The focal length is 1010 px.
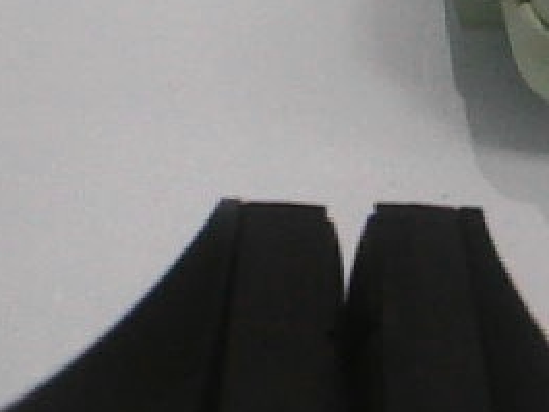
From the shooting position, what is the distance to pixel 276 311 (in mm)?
96

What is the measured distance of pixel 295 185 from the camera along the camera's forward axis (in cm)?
38.0

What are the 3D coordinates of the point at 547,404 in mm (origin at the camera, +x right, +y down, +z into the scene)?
(22, 16, 84)

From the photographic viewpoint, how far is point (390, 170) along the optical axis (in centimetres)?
38.2

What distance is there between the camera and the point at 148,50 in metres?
0.45

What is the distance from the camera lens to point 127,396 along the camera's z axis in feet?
0.27

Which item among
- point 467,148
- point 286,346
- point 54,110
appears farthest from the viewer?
point 54,110

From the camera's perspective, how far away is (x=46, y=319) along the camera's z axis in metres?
0.34

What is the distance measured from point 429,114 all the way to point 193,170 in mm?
97

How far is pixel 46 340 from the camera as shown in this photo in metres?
0.33

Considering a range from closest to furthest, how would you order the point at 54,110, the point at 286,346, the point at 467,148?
the point at 286,346, the point at 467,148, the point at 54,110

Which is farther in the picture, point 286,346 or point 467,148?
point 467,148

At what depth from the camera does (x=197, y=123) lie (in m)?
0.41

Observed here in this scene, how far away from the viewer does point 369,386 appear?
0.09 metres

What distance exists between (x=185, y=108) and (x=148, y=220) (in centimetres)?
6.5

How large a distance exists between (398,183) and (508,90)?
0.245 feet

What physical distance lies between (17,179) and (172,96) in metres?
0.07

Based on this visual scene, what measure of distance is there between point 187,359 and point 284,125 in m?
0.32

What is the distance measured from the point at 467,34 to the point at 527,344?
1.227ft

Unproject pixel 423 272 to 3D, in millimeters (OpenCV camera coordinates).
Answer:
(15, 6, 101)

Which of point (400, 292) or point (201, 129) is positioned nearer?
point (400, 292)

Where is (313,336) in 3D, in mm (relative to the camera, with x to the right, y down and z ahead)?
(4, 11, 93)
